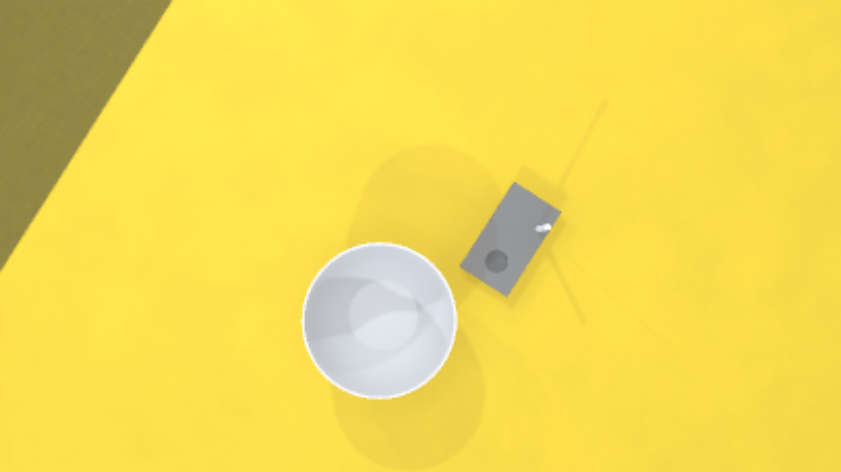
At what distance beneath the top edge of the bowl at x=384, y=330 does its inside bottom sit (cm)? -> 5.0 centimetres
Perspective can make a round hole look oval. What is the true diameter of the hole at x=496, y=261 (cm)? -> 1.7 centimetres
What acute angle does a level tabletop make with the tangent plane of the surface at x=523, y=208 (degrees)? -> 0°
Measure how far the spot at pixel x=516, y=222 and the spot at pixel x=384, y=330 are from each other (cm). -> 12.4 centimetres
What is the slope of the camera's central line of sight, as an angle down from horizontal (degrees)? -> 89°
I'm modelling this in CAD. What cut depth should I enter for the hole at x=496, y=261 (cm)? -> 0.6 centimetres
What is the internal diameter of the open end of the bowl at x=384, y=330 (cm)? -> 10.1 centimetres
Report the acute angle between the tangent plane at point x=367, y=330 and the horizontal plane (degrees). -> 1°
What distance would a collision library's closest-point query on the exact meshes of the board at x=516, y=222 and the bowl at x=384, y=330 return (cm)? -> 2.6 centimetres
